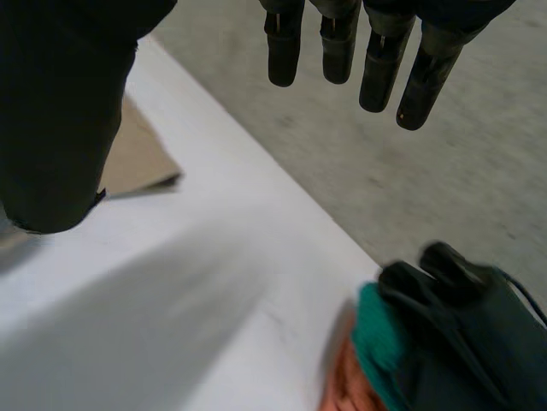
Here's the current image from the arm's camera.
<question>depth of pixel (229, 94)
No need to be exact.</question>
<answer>Roughly 0.69 m</answer>
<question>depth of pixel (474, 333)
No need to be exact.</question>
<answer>Roughly 0.21 m</answer>
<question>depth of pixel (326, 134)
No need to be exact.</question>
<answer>Roughly 0.65 m</answer>
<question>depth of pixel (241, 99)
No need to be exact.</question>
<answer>Roughly 0.69 m</answer>
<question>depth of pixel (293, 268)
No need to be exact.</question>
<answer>Roughly 0.41 m</answer>
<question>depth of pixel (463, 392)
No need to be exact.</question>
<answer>Roughly 0.21 m</answer>
